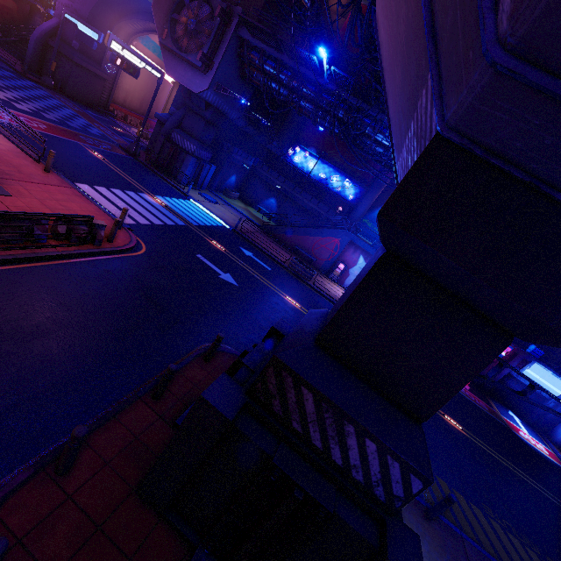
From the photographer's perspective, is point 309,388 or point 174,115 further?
point 174,115

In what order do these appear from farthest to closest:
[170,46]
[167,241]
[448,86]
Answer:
1. [170,46]
2. [167,241]
3. [448,86]

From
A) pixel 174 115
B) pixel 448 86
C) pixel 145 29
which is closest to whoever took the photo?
pixel 448 86

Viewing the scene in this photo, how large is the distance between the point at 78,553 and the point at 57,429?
2.19m

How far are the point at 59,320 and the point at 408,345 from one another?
8.44m

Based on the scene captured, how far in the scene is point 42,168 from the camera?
13547mm

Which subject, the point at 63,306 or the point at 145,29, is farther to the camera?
the point at 145,29

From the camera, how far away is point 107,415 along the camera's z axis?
5.95 m

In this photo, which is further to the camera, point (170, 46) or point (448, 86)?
point (170, 46)

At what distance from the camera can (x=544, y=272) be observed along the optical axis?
3234 mm

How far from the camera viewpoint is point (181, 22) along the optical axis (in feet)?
66.8

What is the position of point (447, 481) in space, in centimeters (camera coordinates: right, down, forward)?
(654, 788, 1099)

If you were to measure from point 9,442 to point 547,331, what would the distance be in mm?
8415

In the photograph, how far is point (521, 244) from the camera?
3.26 meters

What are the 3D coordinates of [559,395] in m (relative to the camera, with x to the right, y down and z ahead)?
(23.37, 9.65, 23.48)

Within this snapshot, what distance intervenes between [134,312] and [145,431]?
4258mm

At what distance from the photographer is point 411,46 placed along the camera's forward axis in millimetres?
4129

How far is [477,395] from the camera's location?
22.9 m

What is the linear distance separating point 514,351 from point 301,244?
2079 cm

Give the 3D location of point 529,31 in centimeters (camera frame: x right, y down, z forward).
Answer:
(138, -138, 155)

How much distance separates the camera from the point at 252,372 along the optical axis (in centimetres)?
565

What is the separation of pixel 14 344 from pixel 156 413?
138 inches

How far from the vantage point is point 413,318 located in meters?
4.22
